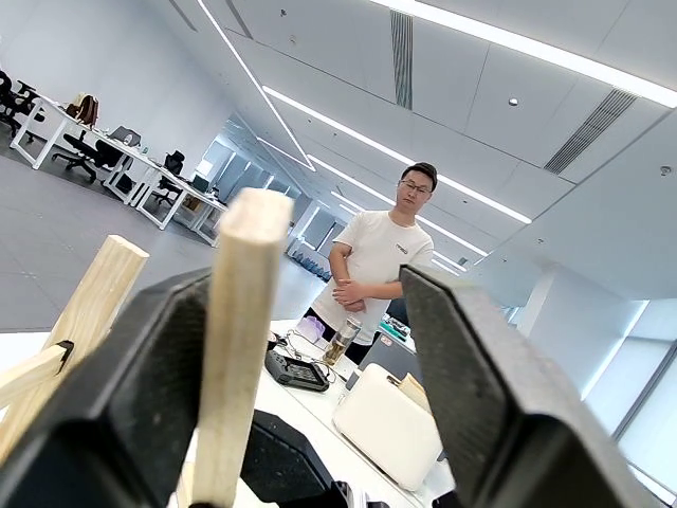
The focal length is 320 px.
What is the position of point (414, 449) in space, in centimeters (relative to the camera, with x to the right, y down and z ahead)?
(16.2, 37.3, 65.4)

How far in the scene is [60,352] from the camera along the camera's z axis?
0.199 m

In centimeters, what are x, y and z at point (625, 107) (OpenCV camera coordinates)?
(178.8, -97.7, 194.5)

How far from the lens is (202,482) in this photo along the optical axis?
101 mm

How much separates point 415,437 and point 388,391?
0.102 meters

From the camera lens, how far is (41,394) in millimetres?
195

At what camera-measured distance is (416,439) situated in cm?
65.7

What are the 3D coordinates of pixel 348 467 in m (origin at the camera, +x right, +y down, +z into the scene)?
(0.026, 0.374, 0.598)

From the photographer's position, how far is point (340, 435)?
687mm

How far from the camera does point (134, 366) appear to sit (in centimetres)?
5.7

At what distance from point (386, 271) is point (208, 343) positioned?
135.6cm

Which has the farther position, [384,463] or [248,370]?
[384,463]

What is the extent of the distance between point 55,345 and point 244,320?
0.218 meters

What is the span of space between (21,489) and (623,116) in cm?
288.7

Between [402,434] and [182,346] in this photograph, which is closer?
[182,346]

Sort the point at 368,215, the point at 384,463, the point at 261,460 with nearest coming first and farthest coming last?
1. the point at 261,460
2. the point at 384,463
3. the point at 368,215

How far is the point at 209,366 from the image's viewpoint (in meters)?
0.072

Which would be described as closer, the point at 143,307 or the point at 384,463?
the point at 143,307

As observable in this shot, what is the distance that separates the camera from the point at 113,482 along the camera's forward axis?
0.054 meters

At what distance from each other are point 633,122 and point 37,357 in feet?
9.547

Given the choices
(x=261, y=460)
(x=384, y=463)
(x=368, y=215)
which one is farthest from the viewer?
(x=368, y=215)

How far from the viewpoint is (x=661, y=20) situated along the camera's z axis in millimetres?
1464
